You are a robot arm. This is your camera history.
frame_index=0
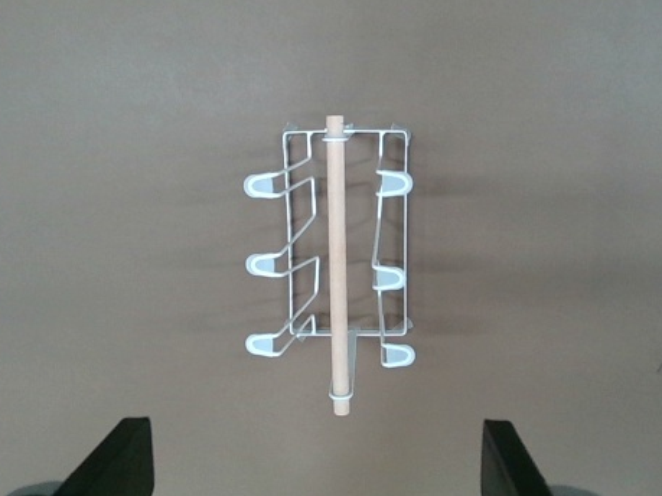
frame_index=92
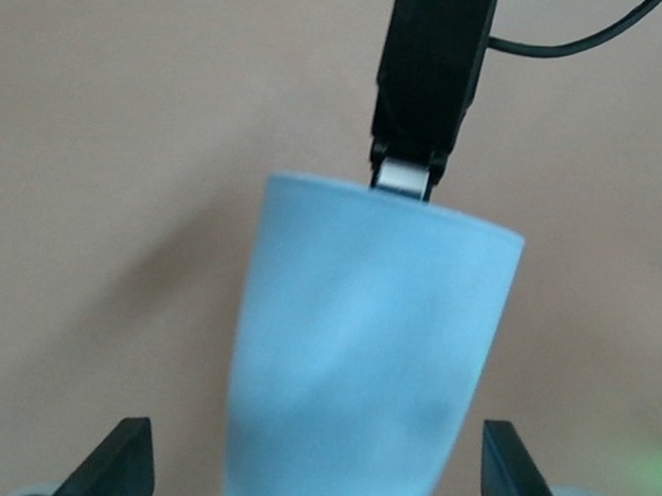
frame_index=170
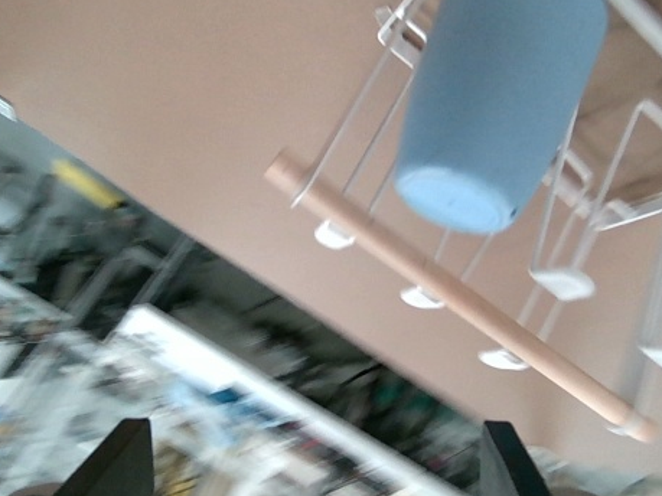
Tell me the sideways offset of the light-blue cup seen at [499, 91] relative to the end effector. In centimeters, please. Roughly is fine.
right 7 centimetres
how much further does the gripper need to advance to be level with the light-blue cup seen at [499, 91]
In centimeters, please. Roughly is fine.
around 6 centimetres
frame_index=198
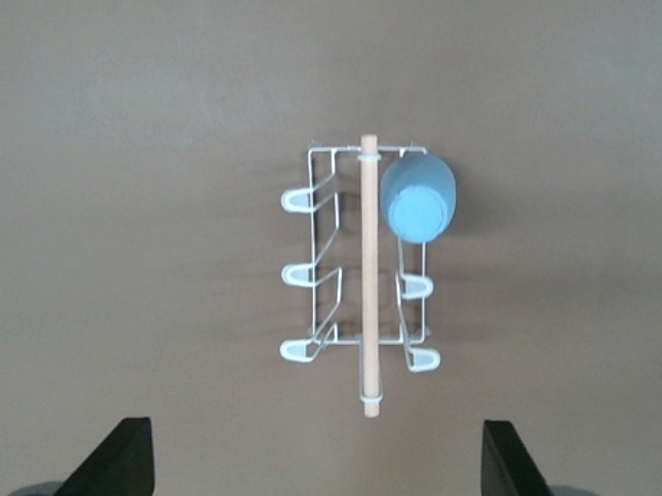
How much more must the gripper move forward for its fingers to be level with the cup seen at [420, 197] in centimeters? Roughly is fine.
around 32 centimetres
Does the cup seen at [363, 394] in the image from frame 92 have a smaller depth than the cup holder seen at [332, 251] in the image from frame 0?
yes
